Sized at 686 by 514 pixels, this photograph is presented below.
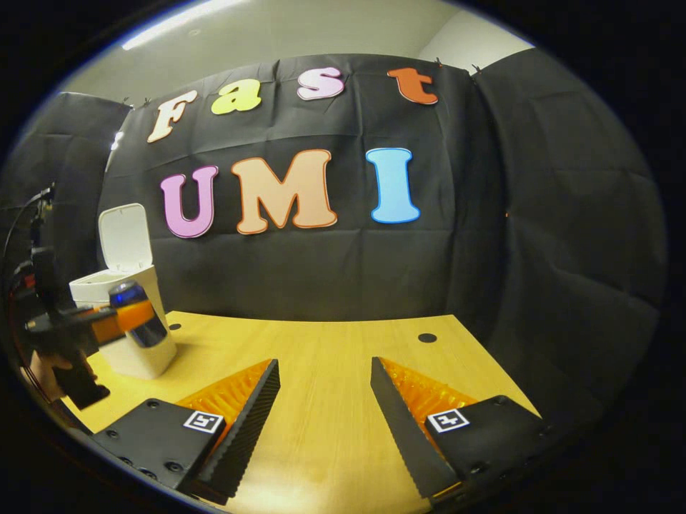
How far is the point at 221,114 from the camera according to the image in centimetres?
70.9

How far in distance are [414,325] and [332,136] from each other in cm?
77.8

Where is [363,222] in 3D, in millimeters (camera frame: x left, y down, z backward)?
(-68, -130, -762)

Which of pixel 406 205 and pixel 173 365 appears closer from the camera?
pixel 173 365

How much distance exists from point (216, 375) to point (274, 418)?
0.217 meters

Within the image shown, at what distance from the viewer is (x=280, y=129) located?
2.374ft

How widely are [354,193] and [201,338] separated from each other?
0.734 meters

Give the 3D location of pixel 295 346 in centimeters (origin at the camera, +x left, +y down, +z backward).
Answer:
(13.1, 28.4, -60.7)

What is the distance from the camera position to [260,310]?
0.809 metres

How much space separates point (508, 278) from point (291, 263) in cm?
82.9

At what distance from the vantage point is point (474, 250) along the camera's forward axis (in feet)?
2.505

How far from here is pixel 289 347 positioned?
602mm

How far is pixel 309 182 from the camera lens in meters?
0.747

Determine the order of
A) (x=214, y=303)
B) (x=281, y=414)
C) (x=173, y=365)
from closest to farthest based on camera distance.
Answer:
(x=281, y=414), (x=173, y=365), (x=214, y=303)

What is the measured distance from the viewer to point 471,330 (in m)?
0.803

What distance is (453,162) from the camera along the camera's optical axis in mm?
724

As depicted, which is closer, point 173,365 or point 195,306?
point 173,365

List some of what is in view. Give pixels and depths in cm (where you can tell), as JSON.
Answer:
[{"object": "can", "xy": [149, 334]}, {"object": "wooden table", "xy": [328, 357], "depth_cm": 54.9}]
